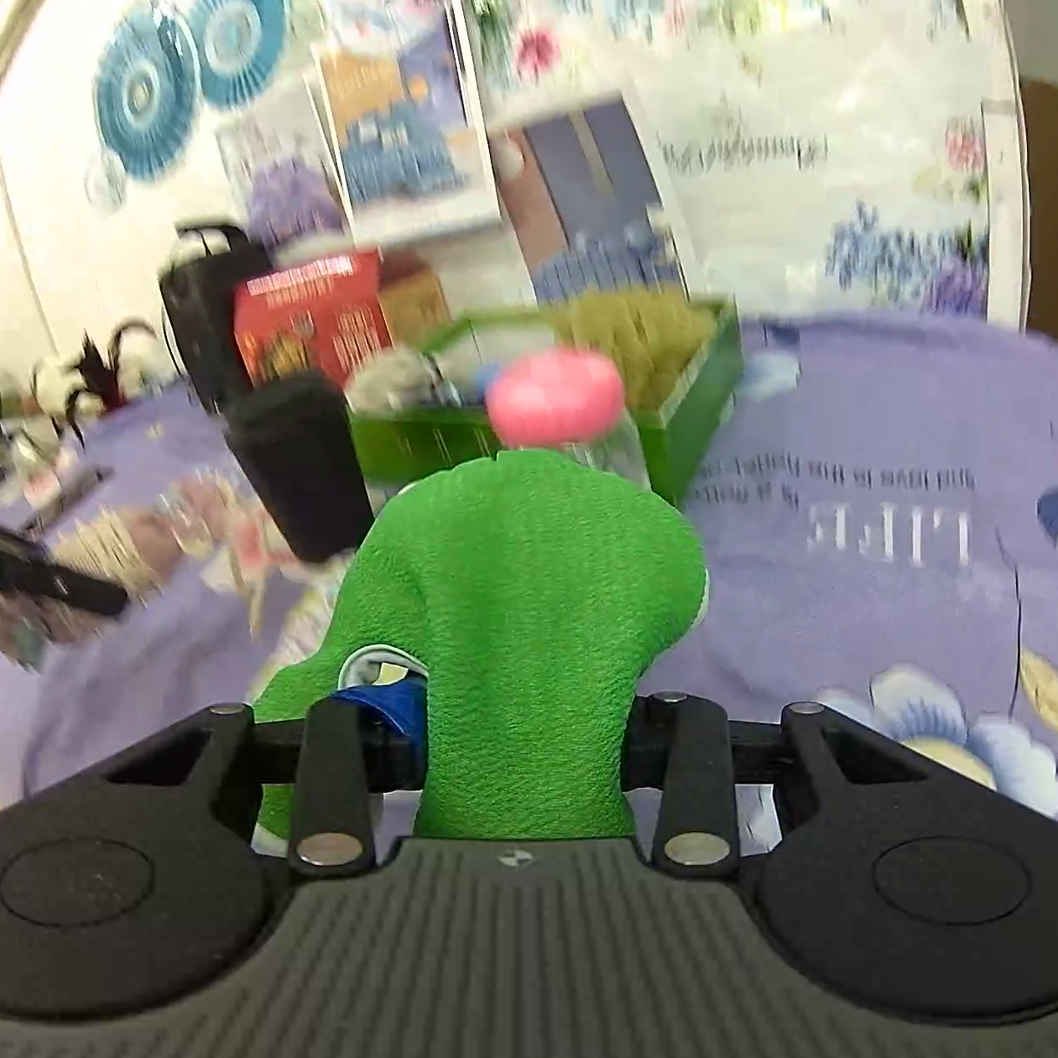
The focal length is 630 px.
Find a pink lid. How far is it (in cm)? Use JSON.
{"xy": [560, 397], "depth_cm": 27.1}
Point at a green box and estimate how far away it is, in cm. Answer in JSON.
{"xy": [407, 446], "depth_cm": 46.5}
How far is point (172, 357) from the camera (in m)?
0.97
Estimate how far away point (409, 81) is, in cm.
55.6
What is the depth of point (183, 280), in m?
0.68
